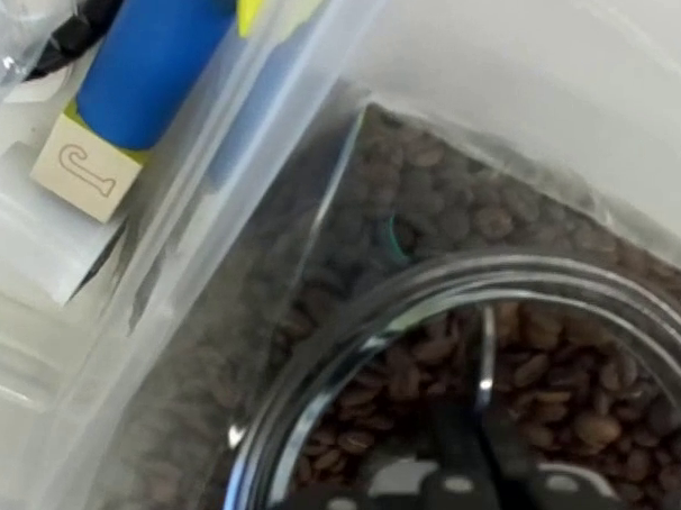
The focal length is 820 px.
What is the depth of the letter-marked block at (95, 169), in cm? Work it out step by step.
True span ≈ 2.9 cm
Edges: (47, 139), (128, 190)
Span in the image = sqrt((128 - 47)^2 + (190 - 139)^2) = 96 px
Depth = focal length * true span / span in the image = 820 * 2.9 / 96 = 24.8 cm
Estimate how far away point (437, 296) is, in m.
0.171
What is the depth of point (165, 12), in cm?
23.1
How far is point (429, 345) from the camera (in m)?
0.195
